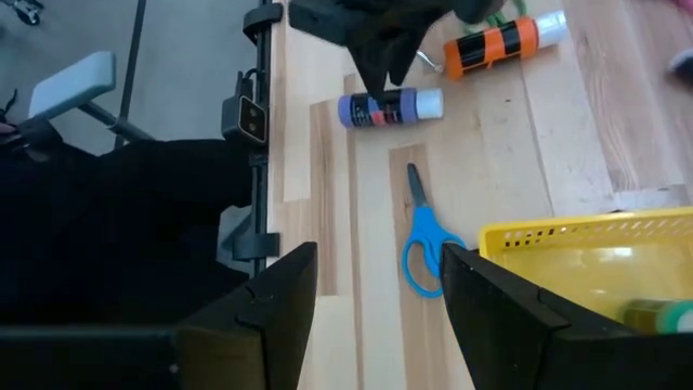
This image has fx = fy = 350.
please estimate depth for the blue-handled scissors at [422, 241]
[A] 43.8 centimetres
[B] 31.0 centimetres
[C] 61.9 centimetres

B

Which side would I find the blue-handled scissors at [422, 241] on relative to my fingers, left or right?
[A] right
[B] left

A

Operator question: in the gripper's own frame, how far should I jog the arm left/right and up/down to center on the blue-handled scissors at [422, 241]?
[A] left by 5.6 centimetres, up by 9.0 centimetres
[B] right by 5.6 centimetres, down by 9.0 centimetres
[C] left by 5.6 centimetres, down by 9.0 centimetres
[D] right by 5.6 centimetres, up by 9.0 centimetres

B

